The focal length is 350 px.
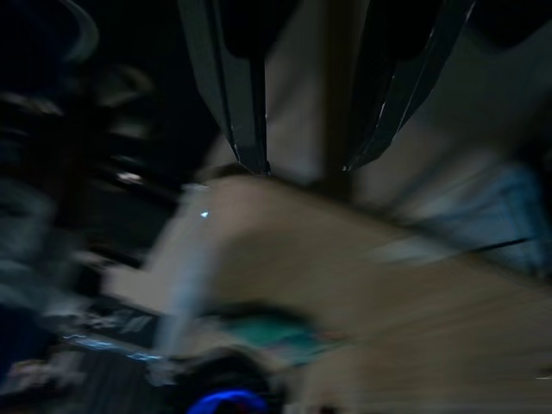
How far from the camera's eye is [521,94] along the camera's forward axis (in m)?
0.877

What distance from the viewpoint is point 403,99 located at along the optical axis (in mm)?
75

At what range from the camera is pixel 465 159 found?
3.272 ft

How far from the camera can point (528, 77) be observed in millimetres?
854

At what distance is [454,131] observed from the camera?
3.092 ft

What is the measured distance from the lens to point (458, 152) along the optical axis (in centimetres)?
98.4

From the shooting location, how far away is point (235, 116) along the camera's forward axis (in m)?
0.081

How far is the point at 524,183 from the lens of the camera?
3.254 feet

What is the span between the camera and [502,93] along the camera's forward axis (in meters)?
0.883
